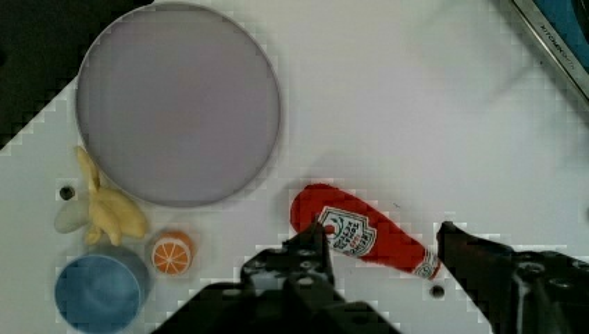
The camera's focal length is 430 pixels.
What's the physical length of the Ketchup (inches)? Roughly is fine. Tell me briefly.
8 inches.
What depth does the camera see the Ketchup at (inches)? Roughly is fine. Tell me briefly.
20 inches.
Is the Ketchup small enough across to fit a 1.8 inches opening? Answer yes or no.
No.
